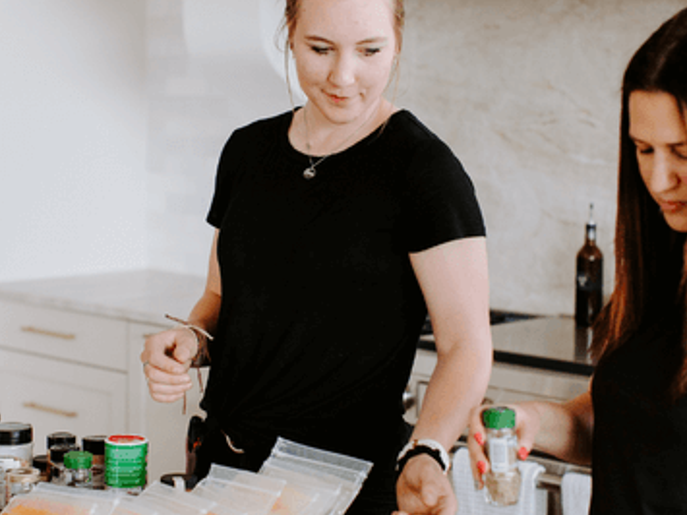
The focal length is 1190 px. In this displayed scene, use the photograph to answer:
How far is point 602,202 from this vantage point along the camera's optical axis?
3113 mm

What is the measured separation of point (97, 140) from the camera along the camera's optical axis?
403 centimetres

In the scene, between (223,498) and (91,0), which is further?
(91,0)

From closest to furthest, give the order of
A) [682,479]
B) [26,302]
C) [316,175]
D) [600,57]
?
[682,479]
[316,175]
[600,57]
[26,302]

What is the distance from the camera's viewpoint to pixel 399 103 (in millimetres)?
3540

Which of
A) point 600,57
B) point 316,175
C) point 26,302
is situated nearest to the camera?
point 316,175

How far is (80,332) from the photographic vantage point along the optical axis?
3.53 metres

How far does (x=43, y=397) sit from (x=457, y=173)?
2359mm

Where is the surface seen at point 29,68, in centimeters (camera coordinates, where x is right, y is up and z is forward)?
(-100, 60, 379)

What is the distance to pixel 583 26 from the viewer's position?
10.2 ft

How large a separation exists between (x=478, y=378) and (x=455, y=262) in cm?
16

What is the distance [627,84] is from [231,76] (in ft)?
8.16

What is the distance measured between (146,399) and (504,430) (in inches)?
89.0

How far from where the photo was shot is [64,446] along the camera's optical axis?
5.60 ft

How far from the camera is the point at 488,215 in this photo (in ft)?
11.0

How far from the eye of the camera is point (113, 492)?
141 centimetres

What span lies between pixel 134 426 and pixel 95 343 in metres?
0.27

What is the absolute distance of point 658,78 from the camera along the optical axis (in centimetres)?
116

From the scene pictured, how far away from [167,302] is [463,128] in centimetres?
100

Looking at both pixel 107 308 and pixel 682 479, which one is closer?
pixel 682 479

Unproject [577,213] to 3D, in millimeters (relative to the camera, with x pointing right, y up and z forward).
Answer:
(623, 116, 3176)

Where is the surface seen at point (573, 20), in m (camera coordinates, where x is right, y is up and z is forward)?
(0.60, 0.62, 3.12)

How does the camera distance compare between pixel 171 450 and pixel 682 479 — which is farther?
pixel 171 450
